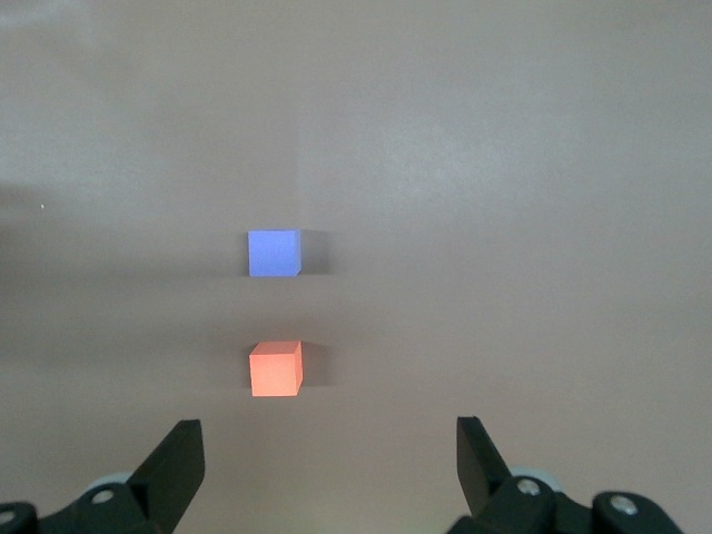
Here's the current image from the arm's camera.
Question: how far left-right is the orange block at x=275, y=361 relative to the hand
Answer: left by 99 mm

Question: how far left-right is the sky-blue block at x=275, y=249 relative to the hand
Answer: left by 94 mm

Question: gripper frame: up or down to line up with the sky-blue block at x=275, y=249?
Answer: up

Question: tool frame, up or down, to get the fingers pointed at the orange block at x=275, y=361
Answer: down

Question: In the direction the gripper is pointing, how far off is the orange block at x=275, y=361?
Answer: 413 mm

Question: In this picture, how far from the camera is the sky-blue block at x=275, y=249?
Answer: 560 mm

